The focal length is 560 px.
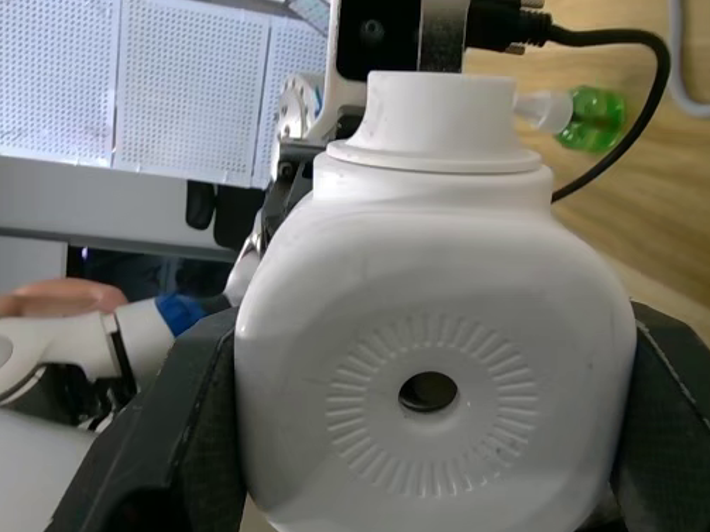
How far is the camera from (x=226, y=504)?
0.252 ft

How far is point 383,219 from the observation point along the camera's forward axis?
0.240 feet

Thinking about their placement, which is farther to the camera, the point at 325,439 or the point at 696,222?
the point at 696,222

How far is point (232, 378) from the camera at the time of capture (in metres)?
0.082

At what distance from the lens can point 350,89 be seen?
0.669 feet

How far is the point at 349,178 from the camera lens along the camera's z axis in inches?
3.16

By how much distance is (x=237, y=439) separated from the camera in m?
0.084

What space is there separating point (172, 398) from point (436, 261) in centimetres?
3.8

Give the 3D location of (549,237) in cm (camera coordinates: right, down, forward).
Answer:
(2.6, -0.4, 7.3)

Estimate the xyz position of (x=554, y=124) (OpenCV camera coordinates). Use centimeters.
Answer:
(13.7, -9.7, 37.0)

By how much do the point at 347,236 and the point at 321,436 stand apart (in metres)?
0.031

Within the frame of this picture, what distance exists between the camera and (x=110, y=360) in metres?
0.324

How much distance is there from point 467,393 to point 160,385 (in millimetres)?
43

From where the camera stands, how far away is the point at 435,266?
72 mm

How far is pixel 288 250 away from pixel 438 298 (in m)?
0.021

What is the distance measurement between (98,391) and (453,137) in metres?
0.310

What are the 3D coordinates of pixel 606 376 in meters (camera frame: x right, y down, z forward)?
(0.035, 0.016, 0.076)

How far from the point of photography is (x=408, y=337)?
7.7 centimetres

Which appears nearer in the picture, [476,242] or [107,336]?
[476,242]

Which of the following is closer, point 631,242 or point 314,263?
point 314,263

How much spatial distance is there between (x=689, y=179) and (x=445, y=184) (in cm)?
32.0
